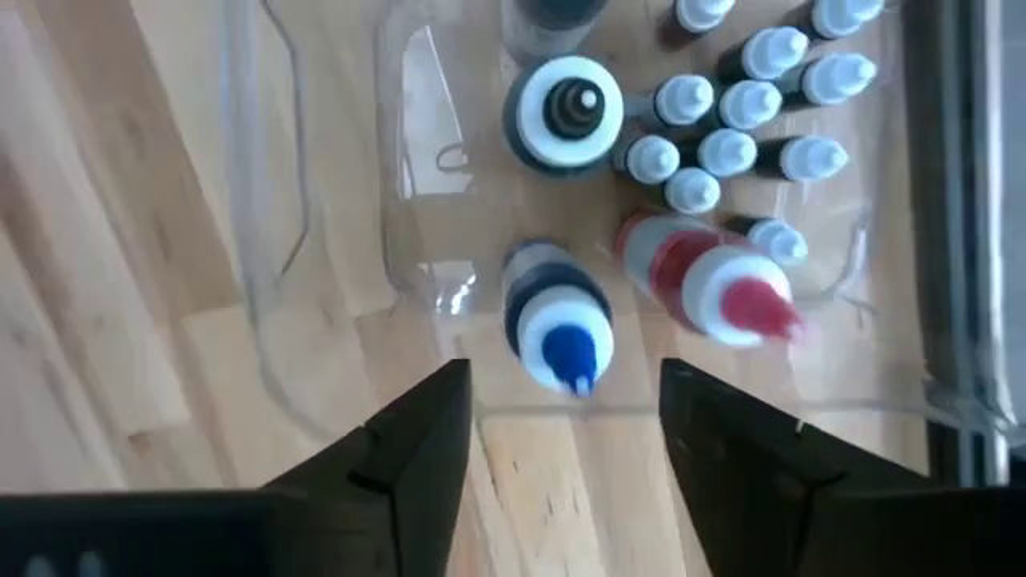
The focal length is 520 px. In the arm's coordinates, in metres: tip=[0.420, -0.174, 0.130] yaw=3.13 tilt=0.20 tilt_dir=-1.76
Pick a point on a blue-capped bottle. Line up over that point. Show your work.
Blue-capped bottle: pixel (557, 318)
Going straight down, the gripper lands at: (556, 332)
Error right in the picture ≈ 0.000 m
Error up in the picture ≈ 0.003 m
Picture right, in the arm's axes = (cos(yaw), sin(yaw)) = (cos(3.13), sin(3.13)) = (-1.000, 0.012)
Picture up, in the arm's axes = (-sin(yaw), cos(yaw)) = (-0.012, -1.000)
Move = error right × picture right + error up × picture up = 0.000 × (-1.000, 0.012) + 0.003 × (-0.012, -1.000) = (0.000, -0.003) m
New position = tip + move = (0.420, -0.174) + (0.000, -0.003) = (0.420, -0.177) m
Distance to move = √(0.000² + (-0.003)²) = 0.003 m
Lined up already (within 0.02 m)? 0.003 < 0.02, so yes
